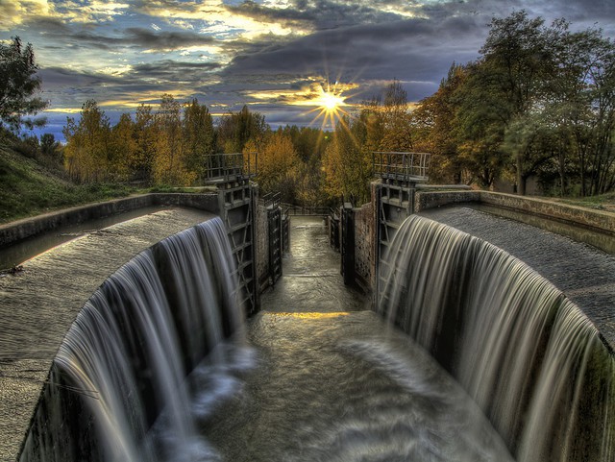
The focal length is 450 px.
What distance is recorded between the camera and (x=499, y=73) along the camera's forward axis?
92.1 feet

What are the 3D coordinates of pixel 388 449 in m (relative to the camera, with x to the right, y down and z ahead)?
(1.57, 4.25, 8.78)

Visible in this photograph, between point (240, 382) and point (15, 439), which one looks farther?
point (240, 382)

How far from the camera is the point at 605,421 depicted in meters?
5.07

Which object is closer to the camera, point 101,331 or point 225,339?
point 101,331

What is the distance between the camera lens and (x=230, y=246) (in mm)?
16047

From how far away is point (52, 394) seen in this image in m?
4.53

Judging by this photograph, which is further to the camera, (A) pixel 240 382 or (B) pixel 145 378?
(A) pixel 240 382

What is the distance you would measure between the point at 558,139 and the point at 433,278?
59.0ft

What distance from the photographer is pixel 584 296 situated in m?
6.73

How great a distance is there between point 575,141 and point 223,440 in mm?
25204

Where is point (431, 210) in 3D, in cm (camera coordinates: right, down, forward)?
(443, -72, 1612)

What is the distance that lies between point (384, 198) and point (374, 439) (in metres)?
11.8

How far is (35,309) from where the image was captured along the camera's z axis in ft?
20.4

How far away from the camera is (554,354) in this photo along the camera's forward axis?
656cm

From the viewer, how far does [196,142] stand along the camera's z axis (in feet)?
188

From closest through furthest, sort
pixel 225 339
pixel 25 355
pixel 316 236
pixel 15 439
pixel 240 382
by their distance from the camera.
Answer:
1. pixel 15 439
2. pixel 25 355
3. pixel 240 382
4. pixel 225 339
5. pixel 316 236

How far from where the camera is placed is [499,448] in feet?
27.0

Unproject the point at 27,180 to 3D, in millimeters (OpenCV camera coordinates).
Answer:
(-10997, -1999, 17781)

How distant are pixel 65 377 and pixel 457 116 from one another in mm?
30000

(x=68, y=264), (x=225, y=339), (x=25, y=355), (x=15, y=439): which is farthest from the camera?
(x=225, y=339)

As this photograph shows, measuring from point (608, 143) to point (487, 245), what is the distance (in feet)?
63.3

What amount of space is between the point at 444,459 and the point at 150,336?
6.08 m
